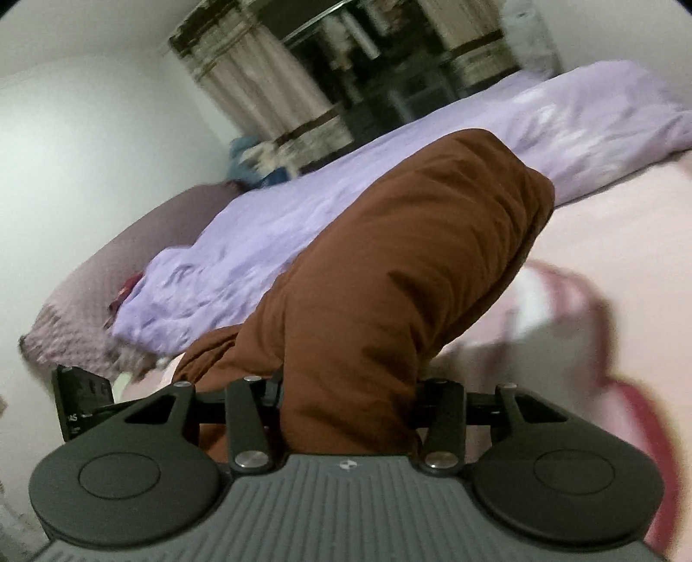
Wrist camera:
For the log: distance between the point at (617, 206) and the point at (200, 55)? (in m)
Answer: 3.17
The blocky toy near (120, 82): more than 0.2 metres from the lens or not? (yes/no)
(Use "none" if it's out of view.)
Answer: none
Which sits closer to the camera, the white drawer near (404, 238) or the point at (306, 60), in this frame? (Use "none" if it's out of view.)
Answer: none
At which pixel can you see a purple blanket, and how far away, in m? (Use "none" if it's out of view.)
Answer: (303, 225), 0.88 metres
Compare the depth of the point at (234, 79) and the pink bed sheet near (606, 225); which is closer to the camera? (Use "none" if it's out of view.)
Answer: pink bed sheet near (606, 225)
